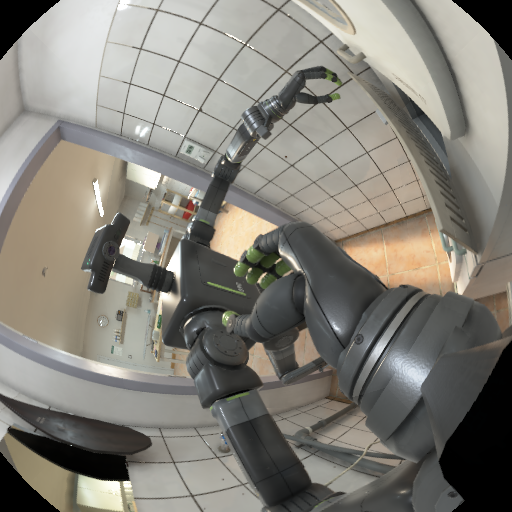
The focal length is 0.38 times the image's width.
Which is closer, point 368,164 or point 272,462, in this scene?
point 272,462

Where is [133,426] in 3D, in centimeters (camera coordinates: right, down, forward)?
(-47.8, 66.6, 43.6)

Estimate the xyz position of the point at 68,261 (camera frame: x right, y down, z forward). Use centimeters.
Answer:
(-266.3, 7.8, 184.0)

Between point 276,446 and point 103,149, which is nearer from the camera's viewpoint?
point 276,446

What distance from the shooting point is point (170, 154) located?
81.7cm

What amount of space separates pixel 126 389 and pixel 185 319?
52.1cm

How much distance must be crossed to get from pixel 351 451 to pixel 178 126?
1.410 meters

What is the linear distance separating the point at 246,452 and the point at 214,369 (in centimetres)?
13.7

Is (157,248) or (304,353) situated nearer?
(304,353)

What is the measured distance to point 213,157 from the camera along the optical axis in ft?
2.751

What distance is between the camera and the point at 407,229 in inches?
40.12

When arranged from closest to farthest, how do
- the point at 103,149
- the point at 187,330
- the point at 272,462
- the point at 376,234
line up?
the point at 272,462 < the point at 187,330 < the point at 103,149 < the point at 376,234

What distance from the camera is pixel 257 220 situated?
2.744 meters

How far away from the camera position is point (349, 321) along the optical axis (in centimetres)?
6.7

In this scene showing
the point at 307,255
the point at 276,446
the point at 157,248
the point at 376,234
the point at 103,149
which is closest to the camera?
the point at 307,255

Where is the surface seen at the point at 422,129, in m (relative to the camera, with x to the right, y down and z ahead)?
(0.439, -0.333, 0.296)

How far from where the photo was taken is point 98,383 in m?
0.427

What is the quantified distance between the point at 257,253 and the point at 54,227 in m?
2.412

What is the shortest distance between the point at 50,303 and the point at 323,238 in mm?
2938

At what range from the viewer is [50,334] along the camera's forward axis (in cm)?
134.2

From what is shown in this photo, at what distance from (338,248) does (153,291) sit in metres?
4.642

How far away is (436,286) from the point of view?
2.535 feet

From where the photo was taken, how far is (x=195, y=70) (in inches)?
16.59
